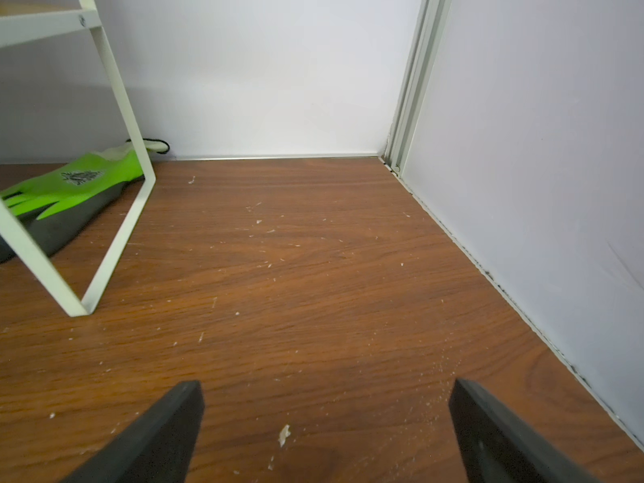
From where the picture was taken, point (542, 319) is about 301 mm away.
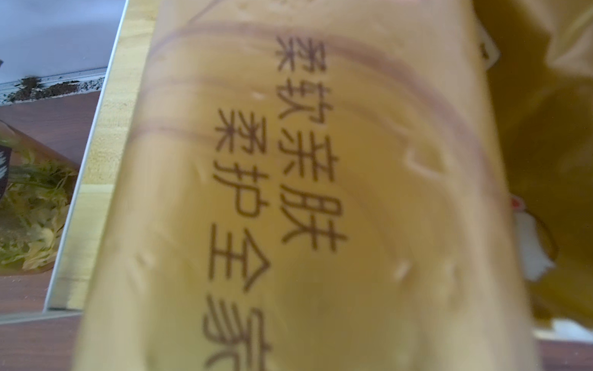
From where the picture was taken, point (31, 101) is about 341 mm away.
